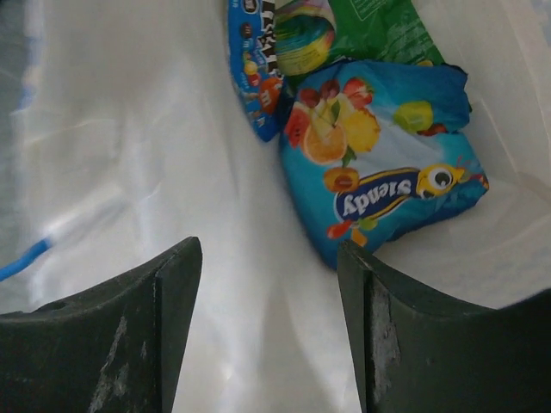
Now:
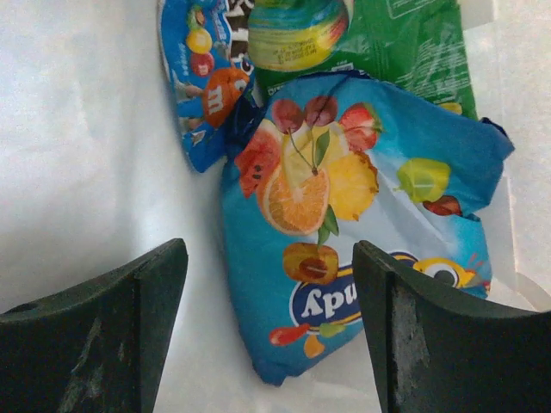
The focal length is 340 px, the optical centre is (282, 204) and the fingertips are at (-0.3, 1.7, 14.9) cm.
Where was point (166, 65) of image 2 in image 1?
[236, 86]
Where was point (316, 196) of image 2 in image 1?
[338, 140]
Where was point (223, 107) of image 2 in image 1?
[271, 101]
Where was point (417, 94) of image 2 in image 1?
[396, 62]
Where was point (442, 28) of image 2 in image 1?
[401, 15]
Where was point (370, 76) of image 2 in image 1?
[356, 59]
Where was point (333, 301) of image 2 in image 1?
[362, 202]
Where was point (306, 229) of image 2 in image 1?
[334, 160]
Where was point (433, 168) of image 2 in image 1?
[418, 107]
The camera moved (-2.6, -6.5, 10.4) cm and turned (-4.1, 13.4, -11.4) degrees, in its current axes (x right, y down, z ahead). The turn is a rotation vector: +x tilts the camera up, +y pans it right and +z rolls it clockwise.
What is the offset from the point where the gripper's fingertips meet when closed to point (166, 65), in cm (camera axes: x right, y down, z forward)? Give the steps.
Same point in image 1: (236, 86)
Lens distortion: small
Without the rotation = (236, 86) rotated by (4.1, -13.4, 11.4) degrees = (178, 35)
Disparity in y = 35 - 65 = -30 px
Pixels from centre = 35 - 204 = -169 px
Depth = (focal length * move down - pixels from centre * move ahead) / disparity = (340 * (-6.5) - (-169) * 10.4) / (-30) = (-2210 - (-1757.6)) / (-30) = -452.4 / (-30) = 15.1 cm
Right of the camera = (x - centre x) * depth / focal length = (166 - 282) * 15.1 / 340 = -5.2 cm
Down from the camera = (y - centre y) * depth / focal length = (65 - 204) * 15.1 / 340 = -6.2 cm
Offset = (right, down, depth) - fingertips = (-5.2, -6.2, 15.1) - (-0.3, 1.7, 14.9) = (-4.9, -7.9, 0.2) cm
Is that point where the fingertips would close? no
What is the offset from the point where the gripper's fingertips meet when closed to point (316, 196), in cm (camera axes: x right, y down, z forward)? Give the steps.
Same point in image 1: (338, 140)
Lens distortion: small
Without the rotation = (338, 140) rotated by (4.1, -13.4, 11.4) degrees = (273, 120)
Disparity in y = 120 - 196 = -76 px
Pixels from centre = 120 - 204 = -84 px
Depth = (focal length * move down - pixels from centre * move ahead) / disparity = (340 * (-6.5) - (-84) * 10.4) / (-76) = (-2210 - (-873.6)) / (-76) = -1336.4 / (-76) = 17.6 cm
Right of the camera = (x - centre x) * depth / focal length = (316 - 282) * 17.6 / 340 = 1.8 cm
Down from the camera = (y - centre y) * depth / focal length = (196 - 204) * 17.6 / 340 = -0.4 cm
Offset = (right, down, depth) - fingertips = (1.8, -0.4, 17.6) - (-0.3, 1.7, 14.9) = (2.1, -2.1, 2.7) cm
Is that point where the fingertips would close? no
